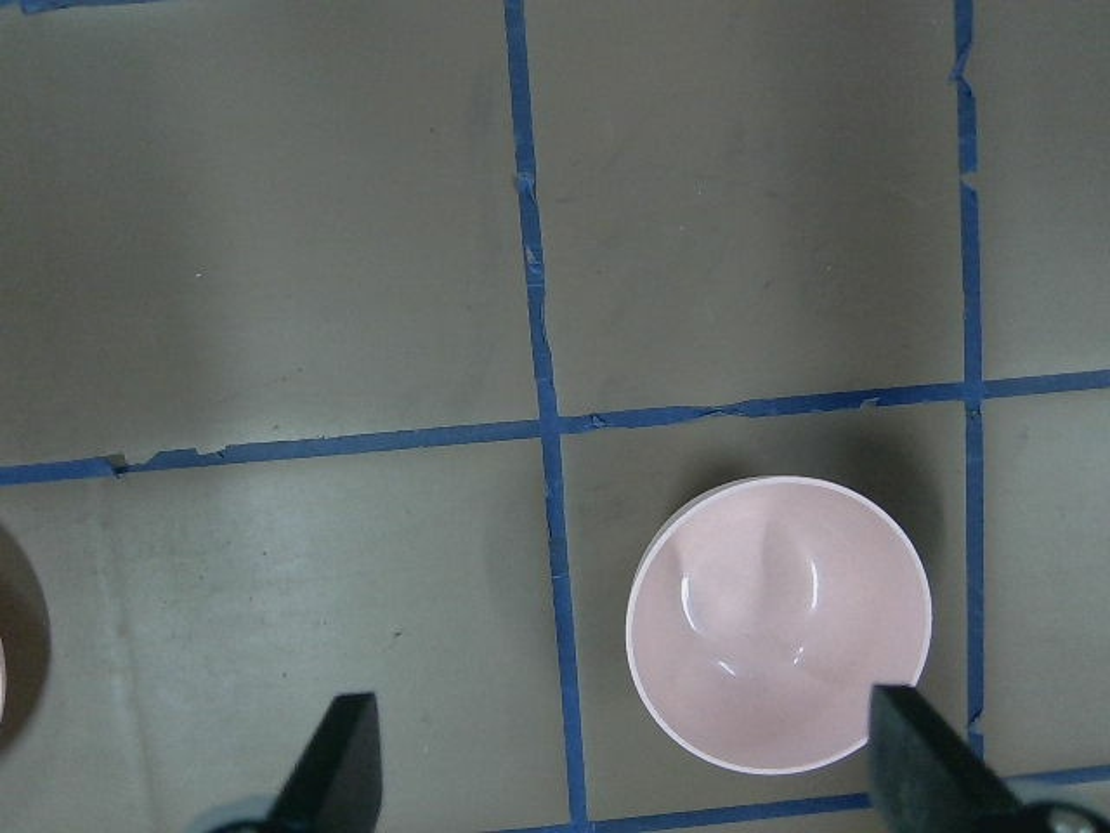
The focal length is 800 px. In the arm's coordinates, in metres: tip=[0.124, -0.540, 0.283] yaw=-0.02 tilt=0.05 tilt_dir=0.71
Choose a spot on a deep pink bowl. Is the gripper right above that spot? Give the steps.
Deep pink bowl: pixel (781, 597)
Going straight down, the gripper lands at: (564, 491)
Error right in the picture ≈ 0.121 m
Error up in the picture ≈ -0.064 m
Picture right, in the arm's axes = (cos(yaw), sin(yaw)) = (cos(-0.02), sin(-0.02)) = (1.000, -0.020)
Picture up, in the arm's axes = (-sin(yaw), cos(yaw)) = (0.020, 1.000)
Move = error right * picture right + error up * picture up = 0.121 * (1.000, -0.020) + (-0.064) * (0.020, 1.000) = (0.120, -0.066) m
Target = tip + move = (0.124, -0.540) + (0.120, -0.066) = (0.244, -0.606) m
Distance to move = sqrt(0.120^2 + (-0.066)^2) = 0.137 m
Lined up (within 0.02 m)? 0.137 >= 0.02, so no
